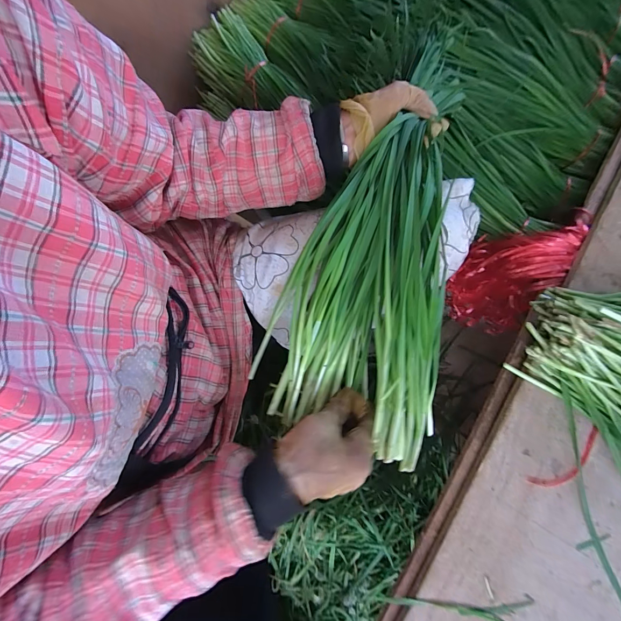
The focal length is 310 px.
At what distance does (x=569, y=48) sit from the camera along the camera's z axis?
19.35 inches

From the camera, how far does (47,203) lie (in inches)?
5.94

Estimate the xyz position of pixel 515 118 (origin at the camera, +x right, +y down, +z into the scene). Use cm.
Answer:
(31.0, -29.3, 47.0)

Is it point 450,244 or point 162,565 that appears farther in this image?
point 450,244

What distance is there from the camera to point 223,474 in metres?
0.244

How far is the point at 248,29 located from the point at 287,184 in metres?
0.411

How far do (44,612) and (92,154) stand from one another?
1.013 feet

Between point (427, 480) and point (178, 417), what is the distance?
571mm

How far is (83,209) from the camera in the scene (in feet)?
0.553

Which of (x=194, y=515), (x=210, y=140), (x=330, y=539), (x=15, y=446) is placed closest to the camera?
(x=15, y=446)

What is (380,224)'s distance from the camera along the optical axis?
293 mm

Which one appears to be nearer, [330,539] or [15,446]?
[15,446]

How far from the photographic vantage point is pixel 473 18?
0.467 metres

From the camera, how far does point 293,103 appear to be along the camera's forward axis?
0.300m

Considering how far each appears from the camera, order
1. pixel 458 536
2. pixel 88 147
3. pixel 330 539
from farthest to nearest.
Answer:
pixel 330 539
pixel 458 536
pixel 88 147

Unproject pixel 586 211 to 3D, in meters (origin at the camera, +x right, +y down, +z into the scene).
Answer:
(0.366, -0.133, 0.417)

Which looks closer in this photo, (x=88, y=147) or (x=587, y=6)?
(x=88, y=147)

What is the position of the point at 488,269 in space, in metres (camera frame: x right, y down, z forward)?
(0.257, -0.060, 0.449)

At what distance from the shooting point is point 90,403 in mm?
182

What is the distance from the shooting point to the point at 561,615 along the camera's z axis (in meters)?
0.321

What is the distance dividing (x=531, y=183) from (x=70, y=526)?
2.273 feet

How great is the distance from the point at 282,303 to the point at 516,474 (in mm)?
315

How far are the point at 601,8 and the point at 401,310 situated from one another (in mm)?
728
